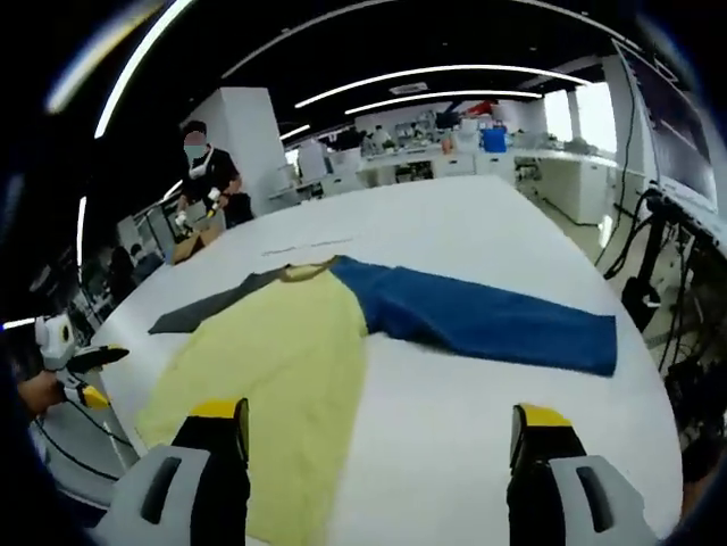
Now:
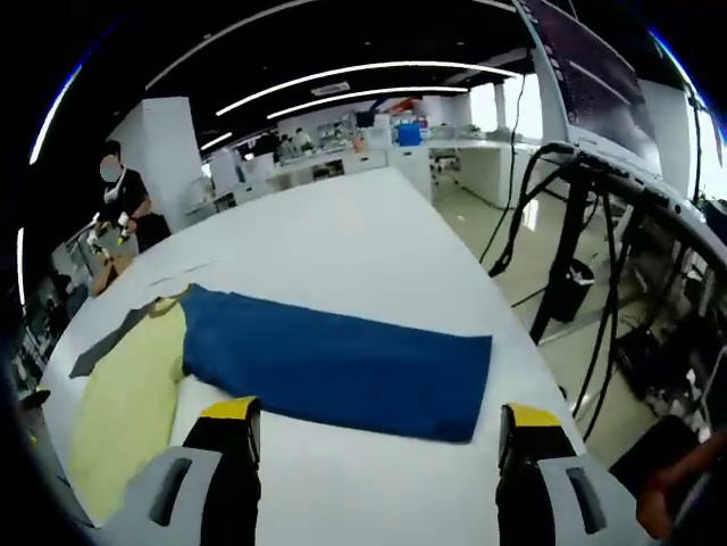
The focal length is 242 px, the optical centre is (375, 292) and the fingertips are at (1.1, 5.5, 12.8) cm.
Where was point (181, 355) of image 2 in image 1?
[361, 315]
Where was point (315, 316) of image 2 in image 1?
[494, 291]
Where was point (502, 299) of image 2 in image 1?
[615, 296]
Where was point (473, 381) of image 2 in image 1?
[606, 349]
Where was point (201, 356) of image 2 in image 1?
[390, 316]
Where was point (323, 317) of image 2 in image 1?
[499, 293]
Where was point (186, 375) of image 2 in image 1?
[373, 332]
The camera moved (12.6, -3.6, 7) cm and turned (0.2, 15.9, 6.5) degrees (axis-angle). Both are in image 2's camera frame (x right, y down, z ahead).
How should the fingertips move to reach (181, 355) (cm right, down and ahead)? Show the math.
Match in image 1: (361, 315)
Lens distortion: too large to triangulate
Estimated depth ≈ 19.9 cm
Right of the camera ≈ -21.8 cm
Down from the camera ≈ 7.1 cm
From the fingertips = (right, down, depth) - fingertips = (-21.8, 7.1, 19.9) - (1.1, 5.5, 12.8) = (-22.9, 1.6, 7.1) cm
Between the fingers? no
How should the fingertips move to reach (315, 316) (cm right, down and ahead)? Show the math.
Match in image 1: (494, 291)
Lens distortion: too large to triangulate
Estimated depth ≈ 22.7 cm
Right of the camera ≈ -5.8 cm
Down from the camera ≈ 2.4 cm
From the fingertips = (right, down, depth) - fingertips = (-5.8, 2.4, 22.7) - (1.1, 5.5, 12.8) = (-6.9, -3.1, 9.9) cm
Between the fingers? no
